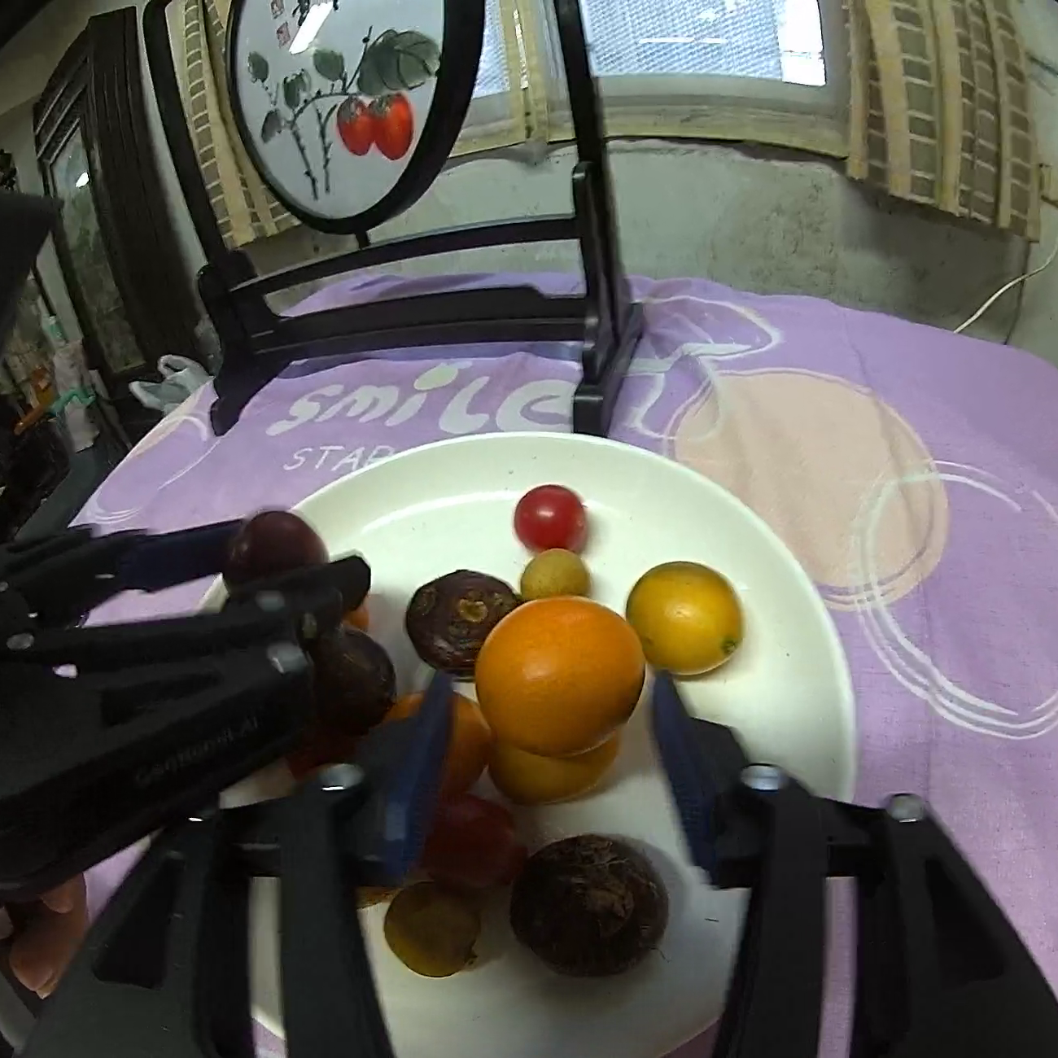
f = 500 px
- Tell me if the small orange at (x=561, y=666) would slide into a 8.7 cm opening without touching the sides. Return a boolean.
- true
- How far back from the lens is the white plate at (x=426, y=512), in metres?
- Close to 0.232 m.
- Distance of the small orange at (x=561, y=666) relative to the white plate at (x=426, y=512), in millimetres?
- approx 147 mm
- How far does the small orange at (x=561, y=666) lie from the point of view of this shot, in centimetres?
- It's 10.6 cm away.
